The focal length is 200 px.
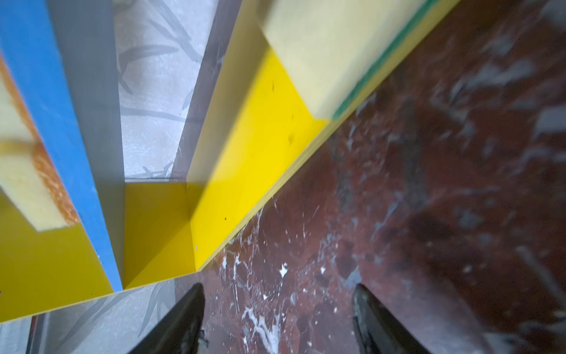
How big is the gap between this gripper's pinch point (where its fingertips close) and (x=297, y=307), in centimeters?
9.7

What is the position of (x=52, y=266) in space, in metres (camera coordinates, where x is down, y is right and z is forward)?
(0.130, -0.352, 0.313)

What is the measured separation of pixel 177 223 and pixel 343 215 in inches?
15.94

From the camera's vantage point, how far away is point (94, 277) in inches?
13.02

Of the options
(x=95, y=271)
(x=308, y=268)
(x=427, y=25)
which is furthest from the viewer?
(x=95, y=271)

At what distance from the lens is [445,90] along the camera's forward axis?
8.9 centimetres

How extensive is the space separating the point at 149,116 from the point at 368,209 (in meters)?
0.628

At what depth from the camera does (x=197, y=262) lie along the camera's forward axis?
404 millimetres

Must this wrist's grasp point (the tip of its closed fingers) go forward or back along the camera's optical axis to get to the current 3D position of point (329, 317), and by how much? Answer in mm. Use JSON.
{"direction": "forward", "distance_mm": 49}

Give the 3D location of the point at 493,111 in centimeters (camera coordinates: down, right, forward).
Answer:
(-2.5, 8.5, 7.7)

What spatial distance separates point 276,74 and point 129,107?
52.4cm

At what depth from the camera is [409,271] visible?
0.332ft

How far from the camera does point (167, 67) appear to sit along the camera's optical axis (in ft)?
1.468

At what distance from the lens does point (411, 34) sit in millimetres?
92

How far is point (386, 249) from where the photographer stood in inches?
4.36

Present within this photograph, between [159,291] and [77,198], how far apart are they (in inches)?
31.54

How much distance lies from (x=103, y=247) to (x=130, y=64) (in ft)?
1.363

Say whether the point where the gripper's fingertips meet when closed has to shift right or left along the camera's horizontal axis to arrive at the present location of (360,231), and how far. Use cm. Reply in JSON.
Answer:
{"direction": "right", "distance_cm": 5.4}

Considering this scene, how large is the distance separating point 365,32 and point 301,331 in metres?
0.198

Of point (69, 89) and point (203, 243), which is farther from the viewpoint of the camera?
point (203, 243)

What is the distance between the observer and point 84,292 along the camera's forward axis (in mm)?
317

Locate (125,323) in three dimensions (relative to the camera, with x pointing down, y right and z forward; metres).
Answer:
(0.451, -0.501, 0.662)

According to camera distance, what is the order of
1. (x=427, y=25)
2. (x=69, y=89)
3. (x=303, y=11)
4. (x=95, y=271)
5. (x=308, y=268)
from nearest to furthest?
(x=69, y=89) < (x=427, y=25) < (x=303, y=11) < (x=308, y=268) < (x=95, y=271)

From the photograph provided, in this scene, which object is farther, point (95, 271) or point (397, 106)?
point (95, 271)

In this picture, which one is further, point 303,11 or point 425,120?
point 303,11

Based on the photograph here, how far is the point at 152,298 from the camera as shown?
720 millimetres

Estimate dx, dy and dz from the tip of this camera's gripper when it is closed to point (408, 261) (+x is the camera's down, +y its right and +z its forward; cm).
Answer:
(-1.1, 6.9, 0.8)
